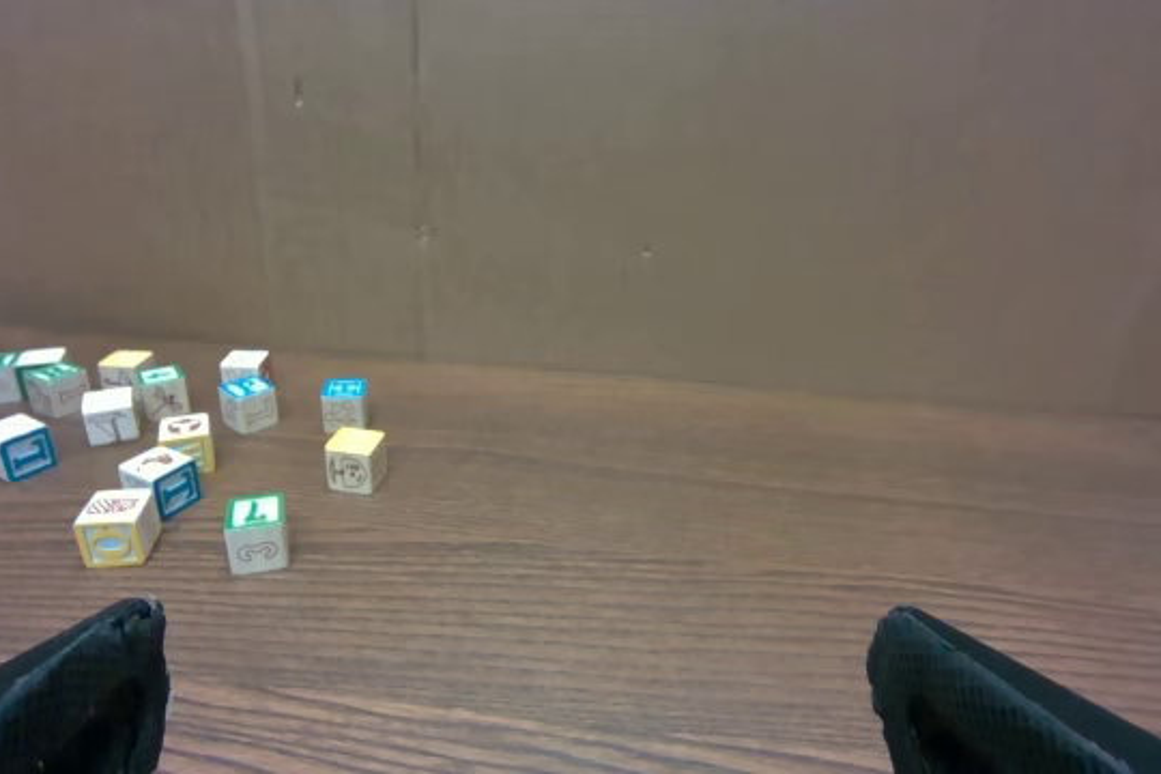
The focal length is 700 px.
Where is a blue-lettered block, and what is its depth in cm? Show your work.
Location: (16, 450)
Endpoints: (5, 418), (25, 477)
Size in pixels = √((25 − 5)² + (477 − 418)²) = 62 px
Actual size ≈ 4.0 cm
Depth = focal length × actual size ÷ size in pixels = 700 × 4.0 ÷ 62 = 45.2 cm
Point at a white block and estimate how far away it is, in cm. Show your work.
Location: (106, 407)
Endpoints: (104, 389), (115, 442)
Size in pixels = √((115 − 104)² + (442 − 389)²) = 54 px
Actual size ≈ 3.8 cm
Depth = focal length × actual size ÷ size in pixels = 700 × 3.8 ÷ 54 = 49.3 cm
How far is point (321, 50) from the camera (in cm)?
54.6
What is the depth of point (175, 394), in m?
0.519
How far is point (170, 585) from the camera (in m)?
0.366
